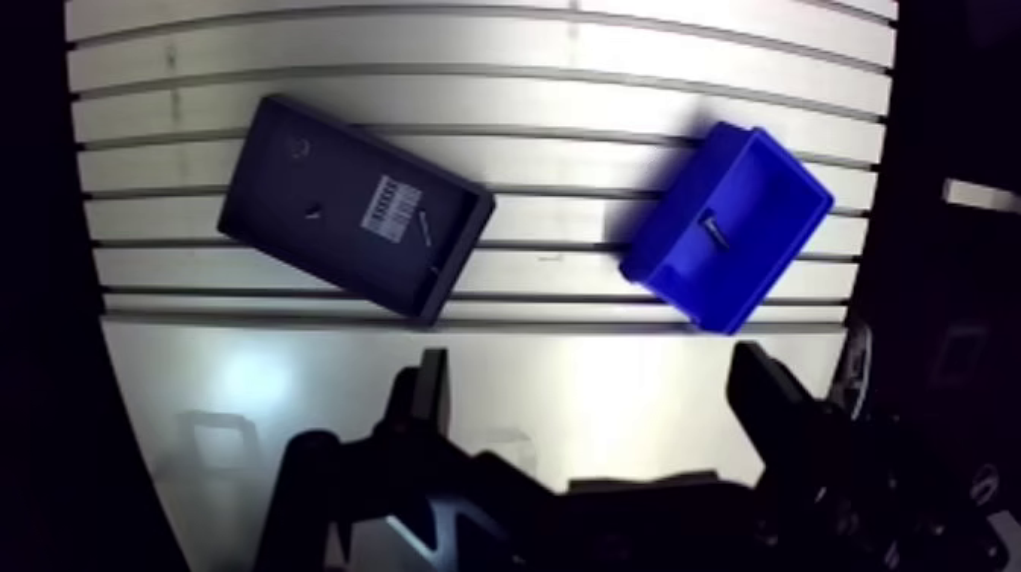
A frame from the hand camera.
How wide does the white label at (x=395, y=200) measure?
36 mm.
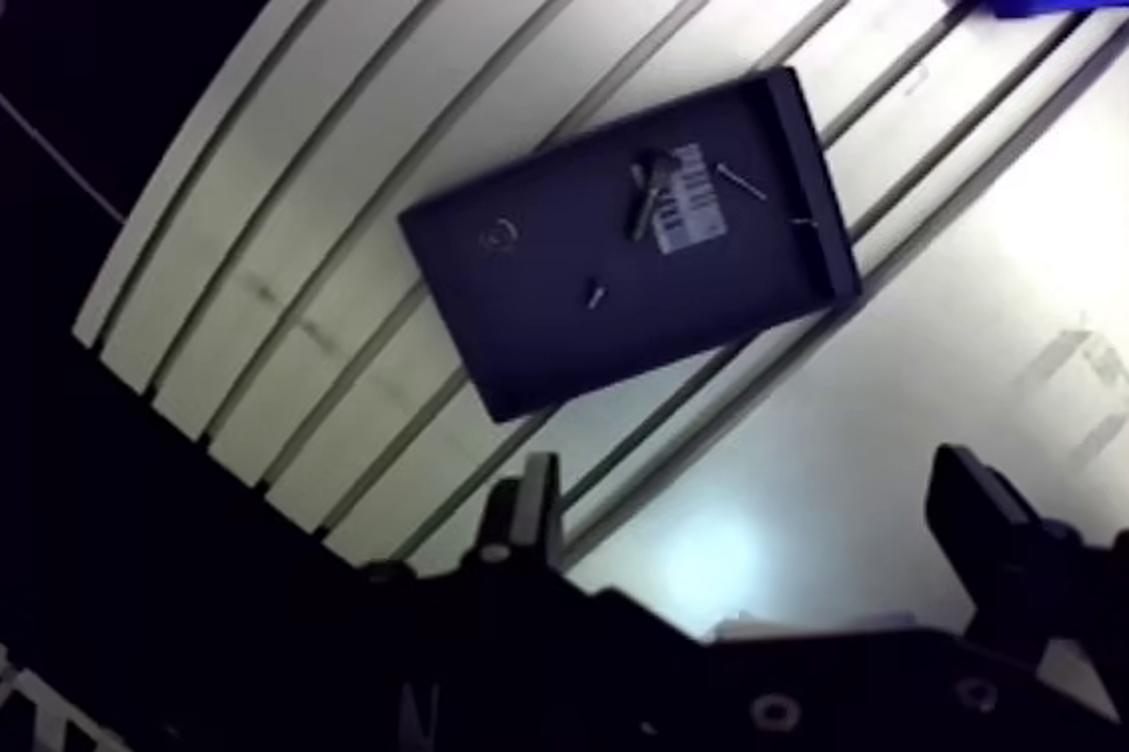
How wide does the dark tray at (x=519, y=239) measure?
127 mm.
